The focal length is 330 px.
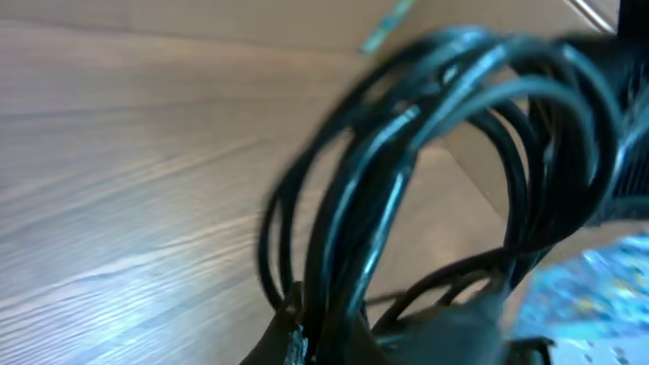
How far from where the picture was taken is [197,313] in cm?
36.9

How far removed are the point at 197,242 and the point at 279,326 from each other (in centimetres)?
38.2

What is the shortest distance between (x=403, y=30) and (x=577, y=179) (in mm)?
1030

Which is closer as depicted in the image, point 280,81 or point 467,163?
point 280,81

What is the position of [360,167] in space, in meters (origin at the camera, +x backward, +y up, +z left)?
(-0.079, 0.004, -0.008)

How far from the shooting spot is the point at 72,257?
334mm

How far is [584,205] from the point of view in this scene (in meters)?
0.103

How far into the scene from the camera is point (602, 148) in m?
0.102

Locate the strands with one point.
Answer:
(406,172)

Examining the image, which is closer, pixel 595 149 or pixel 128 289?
pixel 595 149

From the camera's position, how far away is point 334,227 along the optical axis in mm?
79

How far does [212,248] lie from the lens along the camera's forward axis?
42.0cm

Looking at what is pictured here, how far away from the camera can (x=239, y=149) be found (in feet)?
1.769

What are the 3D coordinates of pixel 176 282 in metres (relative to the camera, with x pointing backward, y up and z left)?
(-0.376, -0.114, 0.170)

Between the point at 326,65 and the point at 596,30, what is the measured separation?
0.612m

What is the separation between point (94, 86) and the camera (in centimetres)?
45.5

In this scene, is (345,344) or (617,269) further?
(617,269)

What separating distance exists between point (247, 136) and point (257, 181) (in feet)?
0.309
